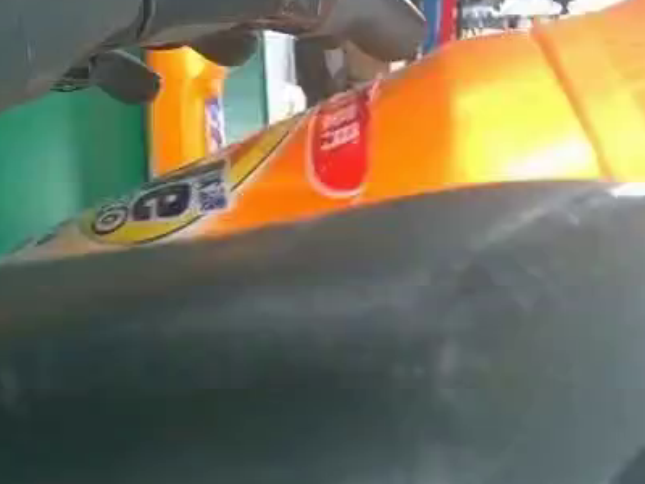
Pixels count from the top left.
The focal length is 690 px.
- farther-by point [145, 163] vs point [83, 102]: 11 cm
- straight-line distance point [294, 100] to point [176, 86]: 51 cm
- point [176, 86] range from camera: 59 cm
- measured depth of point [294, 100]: 109 cm
